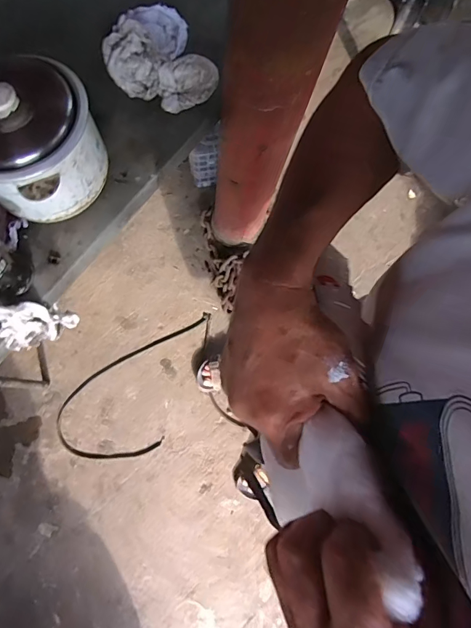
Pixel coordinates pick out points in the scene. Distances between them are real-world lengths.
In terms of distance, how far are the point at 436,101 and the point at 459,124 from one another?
0.026 metres

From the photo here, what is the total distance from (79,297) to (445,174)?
4.442 feet

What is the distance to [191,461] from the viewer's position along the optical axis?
1350 mm

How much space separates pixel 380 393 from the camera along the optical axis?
28.4 centimetres

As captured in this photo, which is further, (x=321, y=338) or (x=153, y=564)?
(x=153, y=564)

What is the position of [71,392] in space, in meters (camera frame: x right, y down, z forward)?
(-0.557, 0.259, 1.367)

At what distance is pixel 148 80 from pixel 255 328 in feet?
2.537

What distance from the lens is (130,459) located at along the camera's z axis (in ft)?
4.430

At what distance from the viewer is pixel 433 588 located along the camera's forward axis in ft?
0.817

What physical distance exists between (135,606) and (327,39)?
1.513 m

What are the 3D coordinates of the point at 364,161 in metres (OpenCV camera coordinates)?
(0.099, -0.119, 0.310)

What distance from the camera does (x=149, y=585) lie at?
129.2cm

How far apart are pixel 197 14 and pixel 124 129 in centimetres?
36.4

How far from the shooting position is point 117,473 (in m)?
1.339

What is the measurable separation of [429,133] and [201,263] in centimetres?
121.1

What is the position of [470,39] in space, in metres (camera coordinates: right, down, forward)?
(0.141, -0.165, 0.237)

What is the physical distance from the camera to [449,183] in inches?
10.65

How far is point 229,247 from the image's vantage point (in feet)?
4.693

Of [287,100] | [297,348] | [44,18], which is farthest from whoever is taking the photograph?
[44,18]

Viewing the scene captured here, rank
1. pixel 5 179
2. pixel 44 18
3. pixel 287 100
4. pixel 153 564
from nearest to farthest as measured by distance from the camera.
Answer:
pixel 5 179 → pixel 287 100 → pixel 44 18 → pixel 153 564

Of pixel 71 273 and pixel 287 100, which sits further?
pixel 71 273

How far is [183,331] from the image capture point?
55.93 inches

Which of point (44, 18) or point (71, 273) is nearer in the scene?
point (71, 273)
